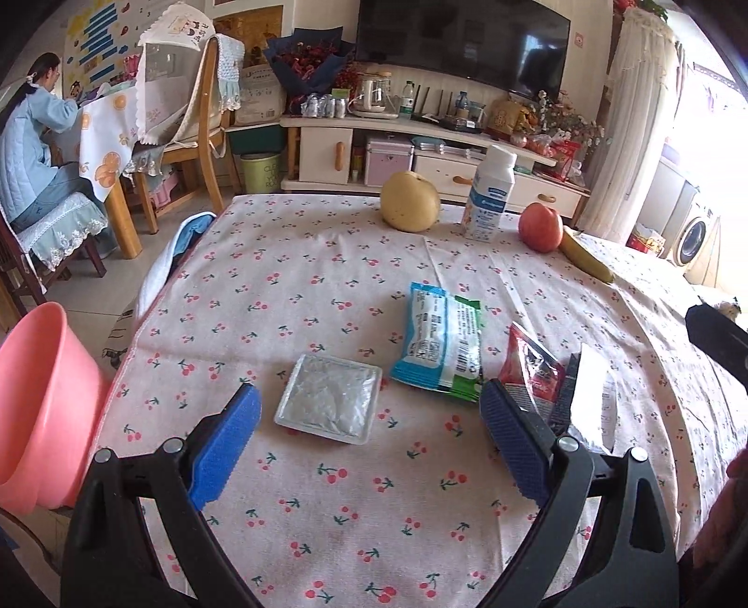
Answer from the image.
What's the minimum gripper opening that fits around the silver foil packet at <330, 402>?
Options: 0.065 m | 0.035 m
0.065 m
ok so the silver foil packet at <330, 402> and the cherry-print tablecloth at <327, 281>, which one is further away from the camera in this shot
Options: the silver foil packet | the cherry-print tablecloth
the cherry-print tablecloth
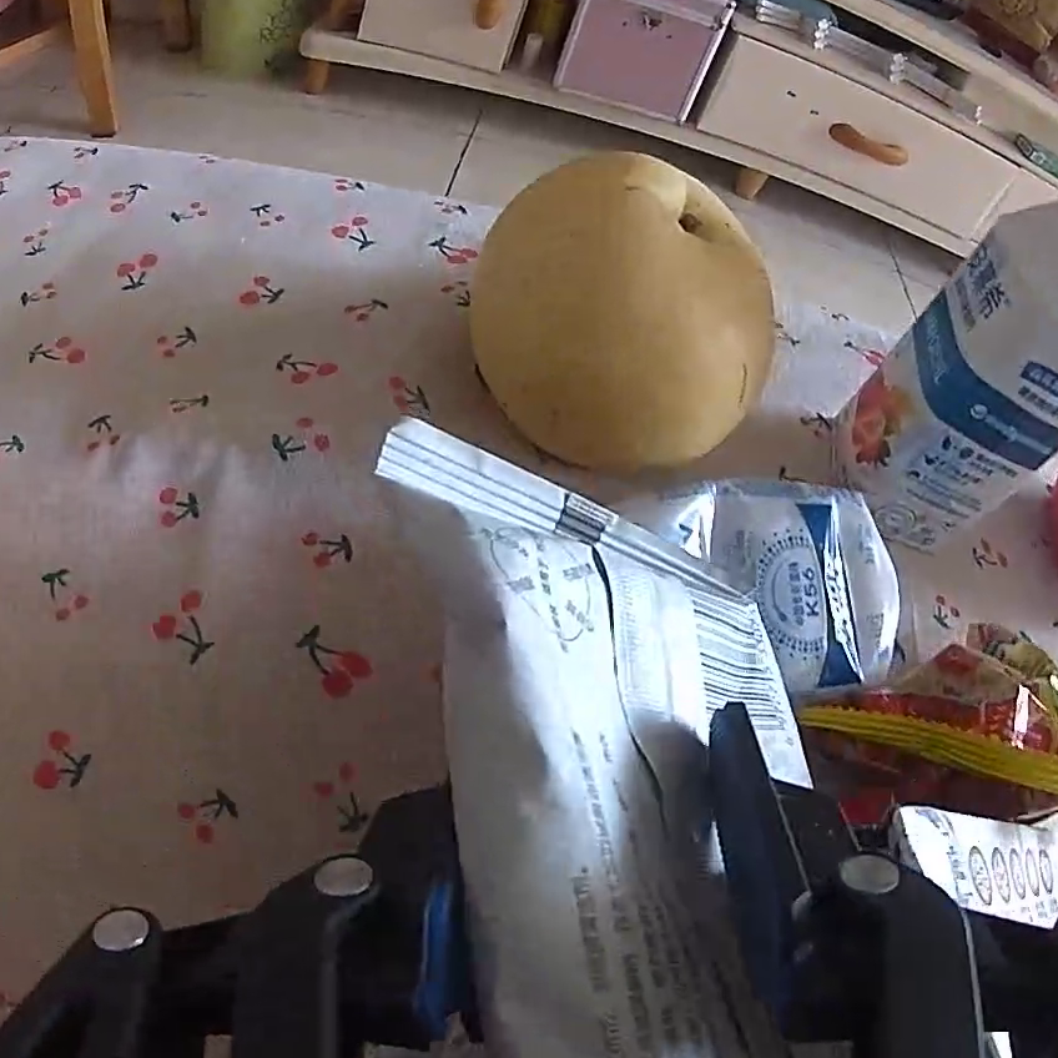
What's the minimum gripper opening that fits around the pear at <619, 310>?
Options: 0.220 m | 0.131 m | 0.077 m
0.077 m
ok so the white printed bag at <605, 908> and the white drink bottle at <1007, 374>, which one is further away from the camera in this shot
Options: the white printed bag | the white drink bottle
the white drink bottle
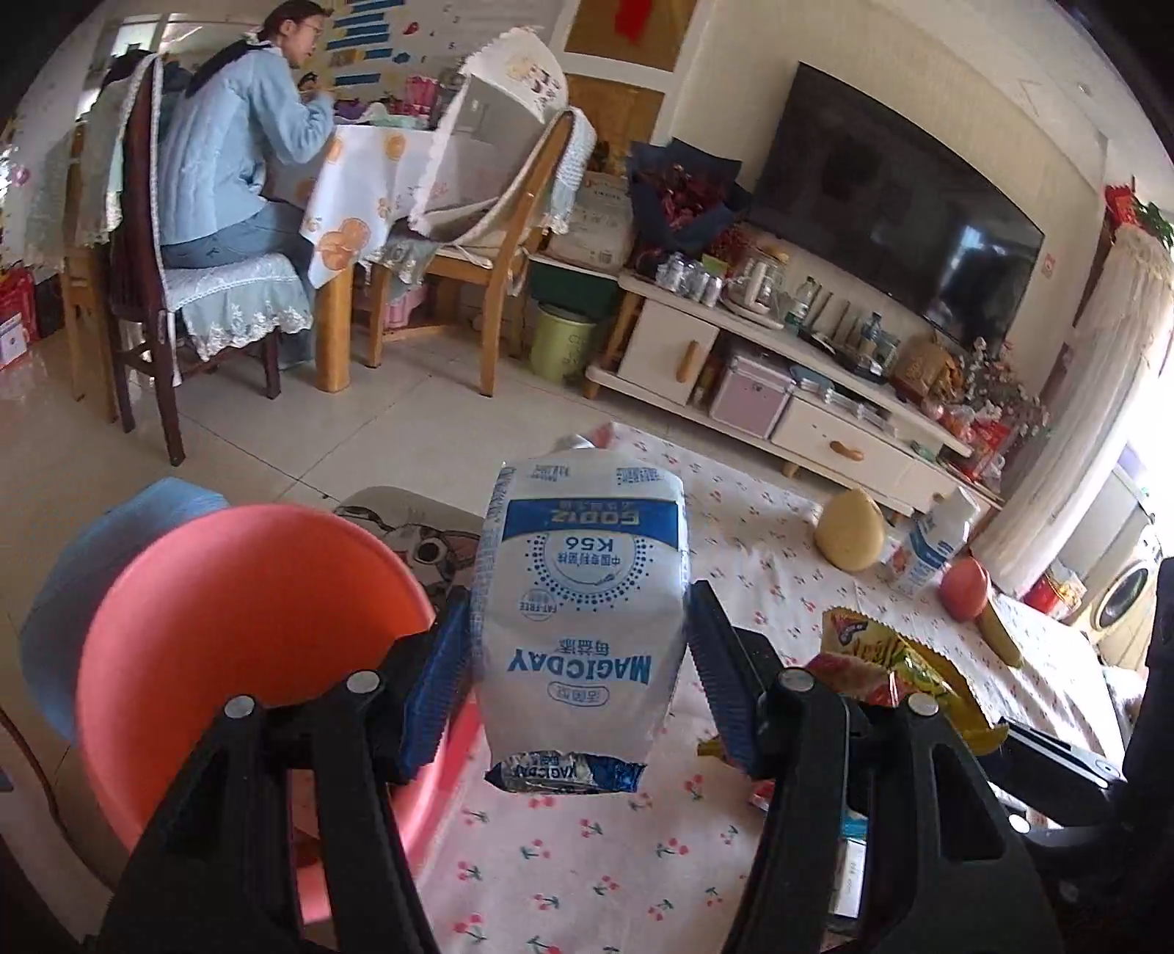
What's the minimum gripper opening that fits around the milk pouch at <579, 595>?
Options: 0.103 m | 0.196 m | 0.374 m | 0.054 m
0.054 m
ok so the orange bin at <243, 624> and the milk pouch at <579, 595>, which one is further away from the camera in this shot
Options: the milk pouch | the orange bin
the orange bin
